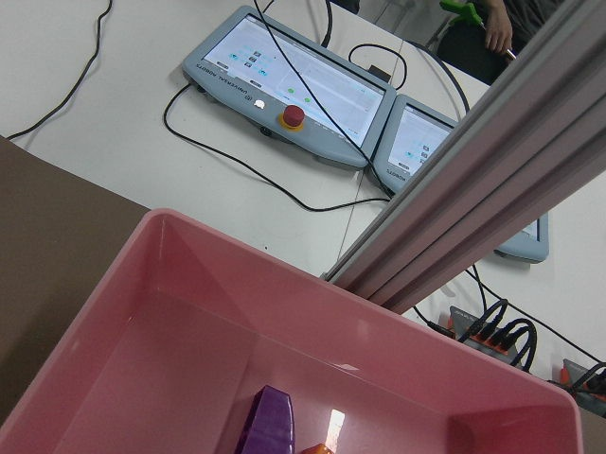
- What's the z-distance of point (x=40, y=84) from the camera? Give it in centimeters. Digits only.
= 55.3
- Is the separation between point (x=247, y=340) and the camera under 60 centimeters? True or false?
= True.
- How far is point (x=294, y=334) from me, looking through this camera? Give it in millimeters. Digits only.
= 347
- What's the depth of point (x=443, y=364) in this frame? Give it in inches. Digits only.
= 12.6
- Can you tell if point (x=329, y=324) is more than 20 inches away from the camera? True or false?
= False.
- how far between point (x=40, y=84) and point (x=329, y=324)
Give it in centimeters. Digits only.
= 49.0
